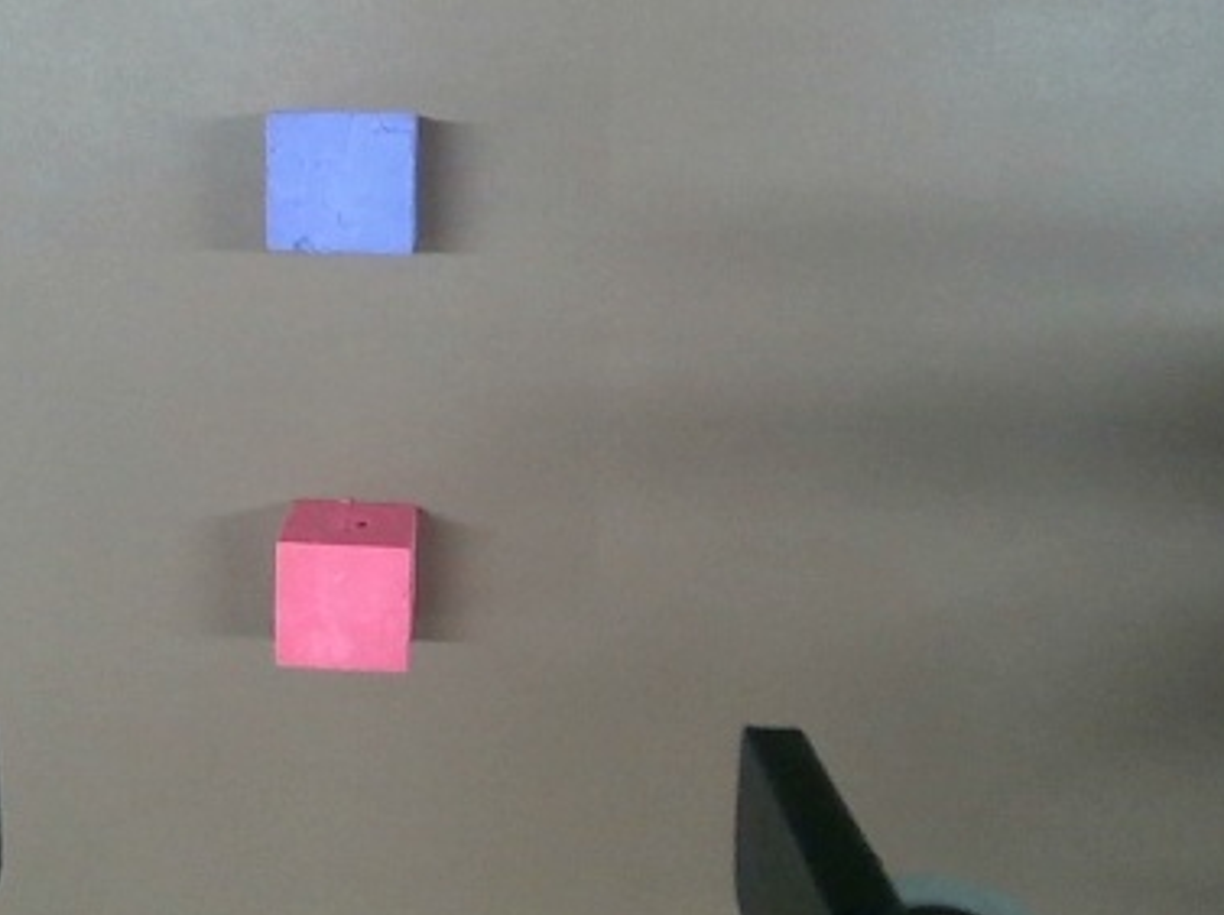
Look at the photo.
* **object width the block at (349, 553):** 61 mm
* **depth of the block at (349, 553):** 557 mm
